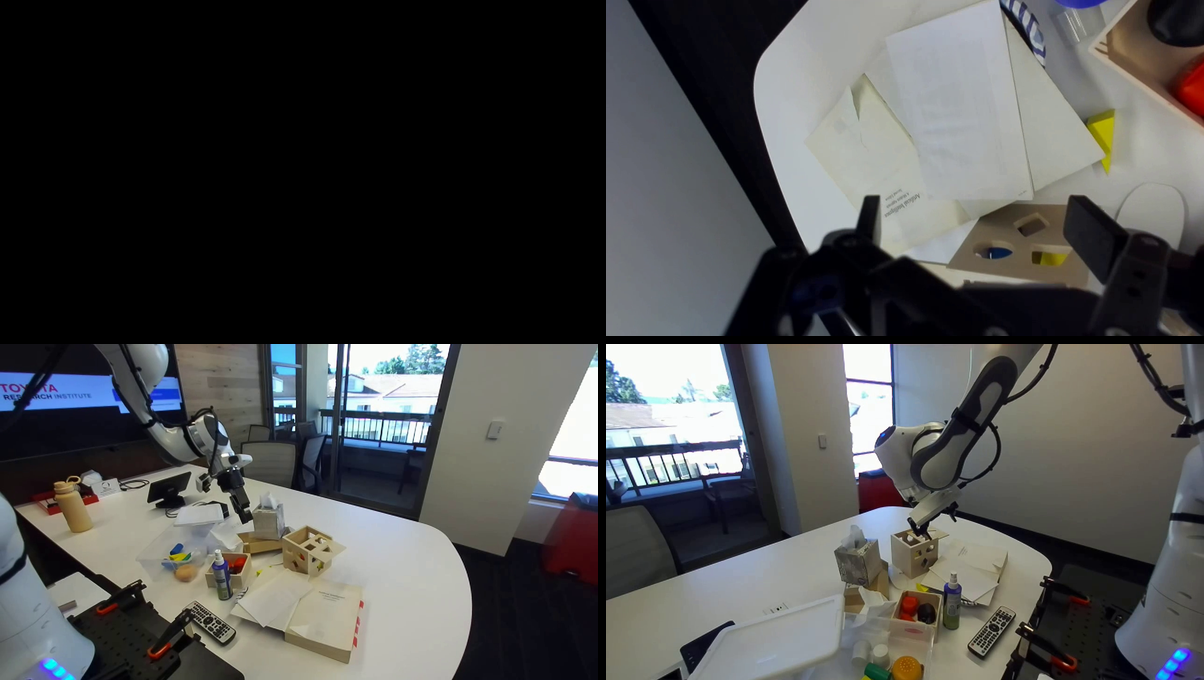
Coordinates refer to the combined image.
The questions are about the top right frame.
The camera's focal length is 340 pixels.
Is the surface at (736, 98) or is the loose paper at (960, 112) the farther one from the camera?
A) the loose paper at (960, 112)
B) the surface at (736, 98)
B)
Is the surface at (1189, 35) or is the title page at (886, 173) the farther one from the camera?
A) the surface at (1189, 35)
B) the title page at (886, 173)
B)
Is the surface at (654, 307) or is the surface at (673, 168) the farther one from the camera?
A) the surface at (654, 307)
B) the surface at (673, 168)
B)
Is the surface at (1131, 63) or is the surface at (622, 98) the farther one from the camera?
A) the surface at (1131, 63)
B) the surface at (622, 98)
B)
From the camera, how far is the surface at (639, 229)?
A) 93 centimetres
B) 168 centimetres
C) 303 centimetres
B)
